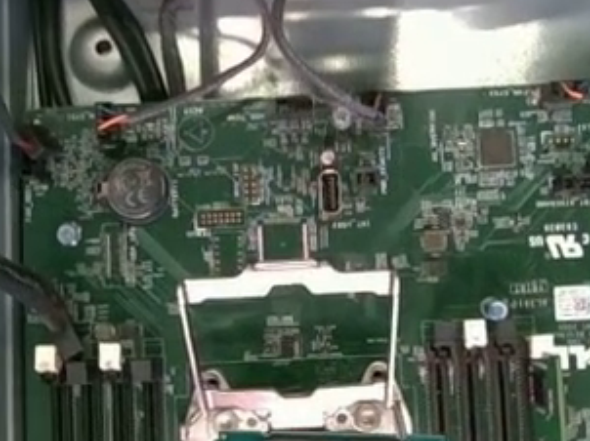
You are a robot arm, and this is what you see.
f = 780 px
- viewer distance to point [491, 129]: 10.4in
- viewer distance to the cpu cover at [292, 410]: 9.8in
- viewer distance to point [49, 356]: 9.5in
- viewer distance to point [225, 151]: 10.4in
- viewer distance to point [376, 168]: 10.3in
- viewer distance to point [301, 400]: 9.8in
